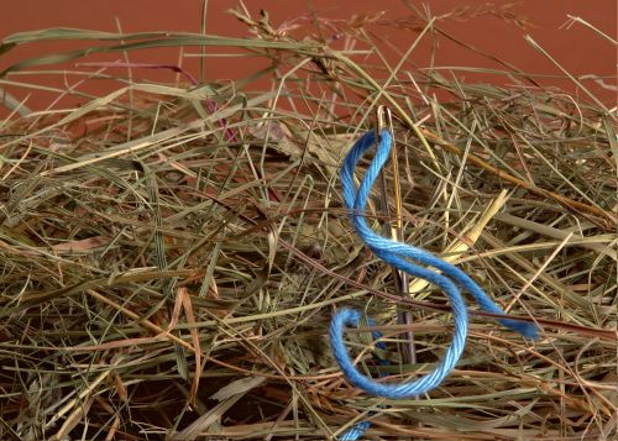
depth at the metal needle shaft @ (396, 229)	29.7 cm
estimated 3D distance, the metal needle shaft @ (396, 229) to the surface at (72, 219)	7.1 cm
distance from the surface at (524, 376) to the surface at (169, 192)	9.4 cm
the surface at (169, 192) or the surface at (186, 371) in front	the surface at (186, 371)
